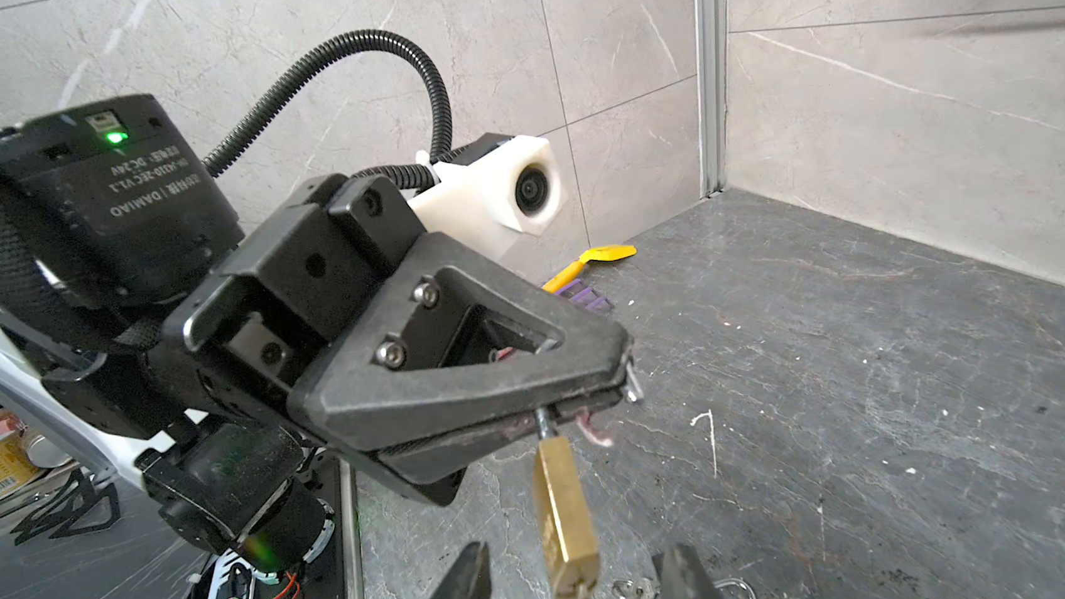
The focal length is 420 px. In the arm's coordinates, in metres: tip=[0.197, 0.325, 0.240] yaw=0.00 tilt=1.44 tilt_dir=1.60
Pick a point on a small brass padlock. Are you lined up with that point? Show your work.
Small brass padlock: pixel (566, 517)
Where the gripper would land if lowered straight down: (571, 561)
Error right in the picture ≈ 0.002 m
Error up in the picture ≈ 0.000 m
Picture right, in the arm's axes = (cos(yaw), sin(yaw)) = (cos(0.00), sin(0.00)) = (1.000, 0.000)
Picture up, in the arm's axes = (-sin(yaw), cos(yaw)) = (0.000, 1.000)
Move = error right × picture right + error up × picture up = 0.002 × (1.000, 0.000) + 0.000 × (0.000, 1.000) = (0.002, 0.000) m
Target = tip + move = (0.197, 0.325) + (0.002, 0.000) = (0.199, 0.325) m
Distance to move = √(0.002² + 0.000²) = 0.002 m
Lined up (within 0.02 m)? 0.002 < 0.02, so yes
